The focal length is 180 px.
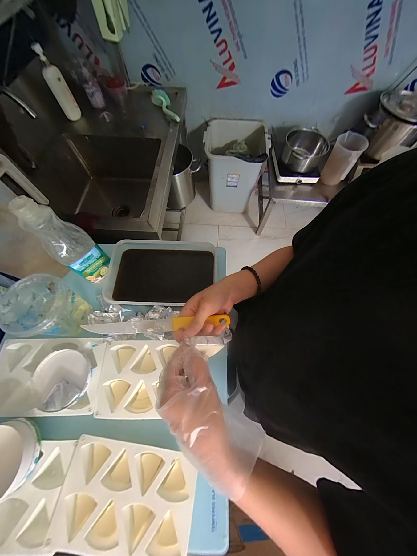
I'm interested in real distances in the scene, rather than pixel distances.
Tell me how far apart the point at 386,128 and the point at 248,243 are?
1075mm

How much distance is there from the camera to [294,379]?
427 mm

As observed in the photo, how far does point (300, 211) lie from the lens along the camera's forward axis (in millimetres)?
1626

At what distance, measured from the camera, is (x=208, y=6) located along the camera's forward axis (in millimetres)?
1015

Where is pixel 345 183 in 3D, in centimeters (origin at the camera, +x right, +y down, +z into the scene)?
(94.5, -65.2, 126.3)

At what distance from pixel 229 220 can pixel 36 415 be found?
1524 millimetres

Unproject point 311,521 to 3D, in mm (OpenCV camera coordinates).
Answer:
(111, 262, 197)

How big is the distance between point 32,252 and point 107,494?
490 millimetres

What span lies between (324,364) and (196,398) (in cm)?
38.1

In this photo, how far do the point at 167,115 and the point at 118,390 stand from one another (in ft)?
3.923

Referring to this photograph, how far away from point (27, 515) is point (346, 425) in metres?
0.569

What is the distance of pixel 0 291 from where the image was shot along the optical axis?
33.7cm

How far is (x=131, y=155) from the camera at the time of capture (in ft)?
3.234

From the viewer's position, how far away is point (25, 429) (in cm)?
33.4

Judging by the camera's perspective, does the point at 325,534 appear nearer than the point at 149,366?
Yes

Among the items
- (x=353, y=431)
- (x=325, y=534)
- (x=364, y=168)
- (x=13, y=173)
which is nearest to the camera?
(x=325, y=534)

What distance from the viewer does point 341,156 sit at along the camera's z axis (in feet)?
3.762

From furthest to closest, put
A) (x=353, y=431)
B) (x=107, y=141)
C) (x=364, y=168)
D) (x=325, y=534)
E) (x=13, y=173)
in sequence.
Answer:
(x=364, y=168)
(x=107, y=141)
(x=13, y=173)
(x=353, y=431)
(x=325, y=534)

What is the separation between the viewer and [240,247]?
1.515m

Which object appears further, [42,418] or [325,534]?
[42,418]

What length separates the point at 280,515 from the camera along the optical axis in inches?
7.26

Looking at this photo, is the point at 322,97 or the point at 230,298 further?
the point at 322,97

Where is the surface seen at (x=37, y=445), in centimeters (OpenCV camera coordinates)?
(-30.9, 30.3, 33.0)
